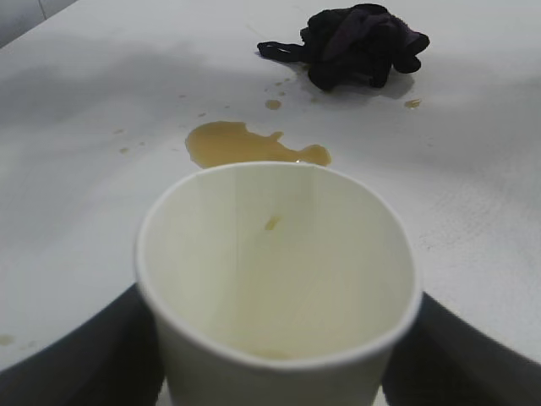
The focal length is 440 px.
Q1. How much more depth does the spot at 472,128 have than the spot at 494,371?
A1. 196mm

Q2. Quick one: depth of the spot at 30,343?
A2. 164mm

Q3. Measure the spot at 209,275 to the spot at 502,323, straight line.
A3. 118mm

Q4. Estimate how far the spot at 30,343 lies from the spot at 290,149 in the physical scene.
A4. 154mm

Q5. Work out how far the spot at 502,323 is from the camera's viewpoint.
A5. 171mm

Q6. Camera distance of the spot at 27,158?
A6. 243mm

